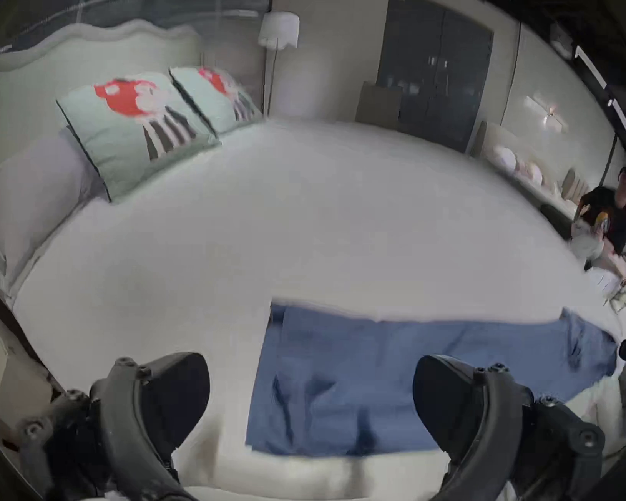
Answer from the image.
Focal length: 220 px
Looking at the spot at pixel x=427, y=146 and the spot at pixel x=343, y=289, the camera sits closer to the spot at pixel x=343, y=289.
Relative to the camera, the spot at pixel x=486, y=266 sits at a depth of 30.3 centimetres.
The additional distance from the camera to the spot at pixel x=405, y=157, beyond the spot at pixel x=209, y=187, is 34.6 centimetres.
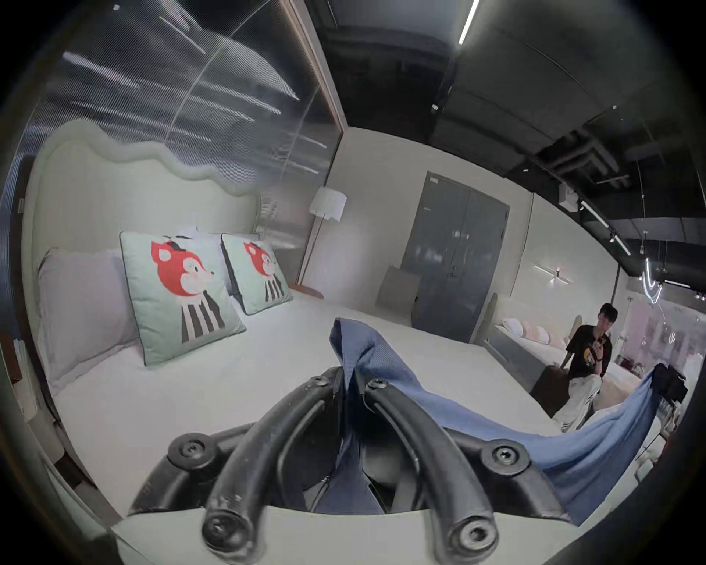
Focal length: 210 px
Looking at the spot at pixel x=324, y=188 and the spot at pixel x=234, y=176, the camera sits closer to the spot at pixel x=234, y=176.
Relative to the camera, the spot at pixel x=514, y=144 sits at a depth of 166.2 centimetres.
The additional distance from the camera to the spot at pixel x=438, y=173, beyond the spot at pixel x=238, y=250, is 171.7 centimetres.
